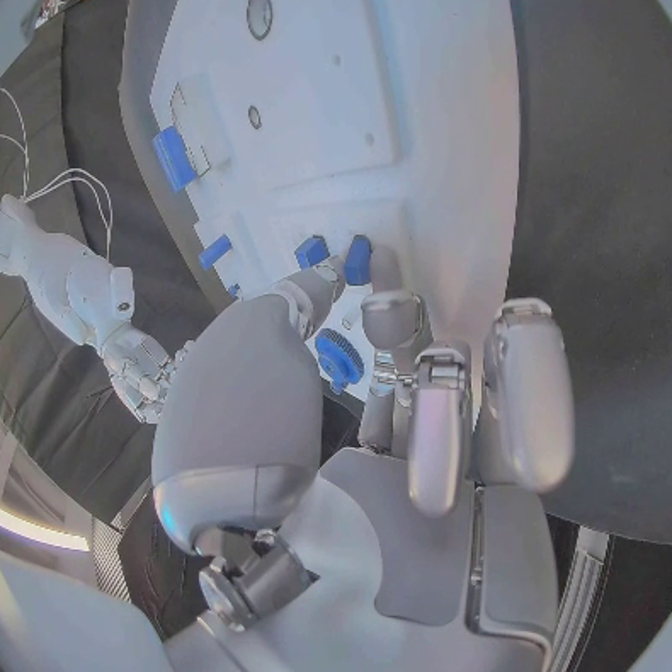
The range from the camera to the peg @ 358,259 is 4.5 in.
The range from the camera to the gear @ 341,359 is 8.7 in.
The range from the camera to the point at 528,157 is 2.2 in.
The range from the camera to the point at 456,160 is 2.9 in.
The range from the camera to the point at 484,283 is 3.8 in.
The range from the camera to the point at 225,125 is 5.6 in.
